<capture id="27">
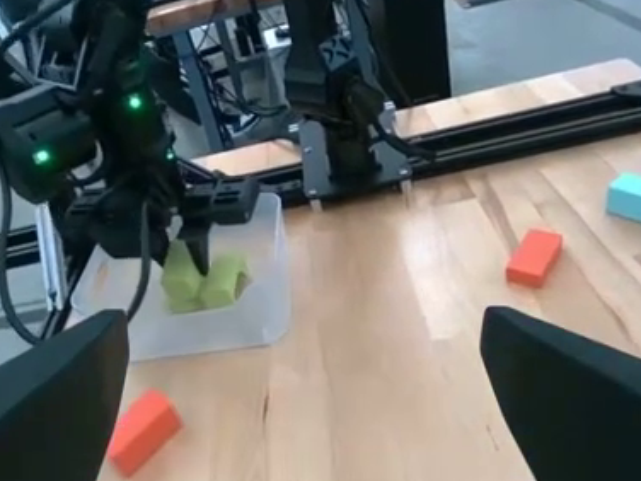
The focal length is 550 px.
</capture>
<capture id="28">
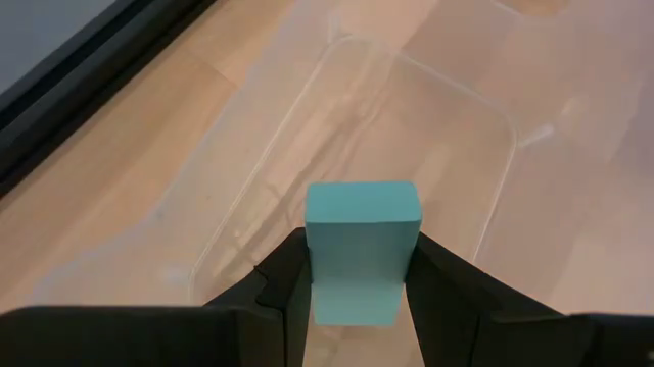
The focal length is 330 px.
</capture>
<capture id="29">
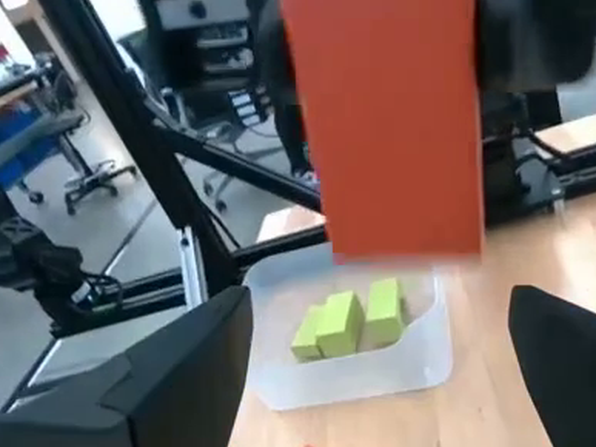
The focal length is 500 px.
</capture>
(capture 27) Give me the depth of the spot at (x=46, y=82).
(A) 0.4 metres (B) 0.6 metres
A
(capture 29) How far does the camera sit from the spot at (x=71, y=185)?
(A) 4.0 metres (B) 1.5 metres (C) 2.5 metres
A
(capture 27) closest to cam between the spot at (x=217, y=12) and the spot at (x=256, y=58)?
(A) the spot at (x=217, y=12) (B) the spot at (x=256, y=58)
A
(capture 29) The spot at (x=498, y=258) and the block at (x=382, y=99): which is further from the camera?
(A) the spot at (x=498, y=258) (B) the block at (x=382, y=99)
A
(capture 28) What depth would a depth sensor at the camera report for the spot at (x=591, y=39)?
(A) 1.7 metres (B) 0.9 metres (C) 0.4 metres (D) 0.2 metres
D
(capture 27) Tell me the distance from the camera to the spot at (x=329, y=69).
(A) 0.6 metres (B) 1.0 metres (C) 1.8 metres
A
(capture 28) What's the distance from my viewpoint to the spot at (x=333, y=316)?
0.1 metres
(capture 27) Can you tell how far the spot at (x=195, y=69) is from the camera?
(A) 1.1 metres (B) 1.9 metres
B
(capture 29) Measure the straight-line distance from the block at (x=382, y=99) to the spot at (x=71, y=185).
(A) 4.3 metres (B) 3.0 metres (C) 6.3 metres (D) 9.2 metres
A
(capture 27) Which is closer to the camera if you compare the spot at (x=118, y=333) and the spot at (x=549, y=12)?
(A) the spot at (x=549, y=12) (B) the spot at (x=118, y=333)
B
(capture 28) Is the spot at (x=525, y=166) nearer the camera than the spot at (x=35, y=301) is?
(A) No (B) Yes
A
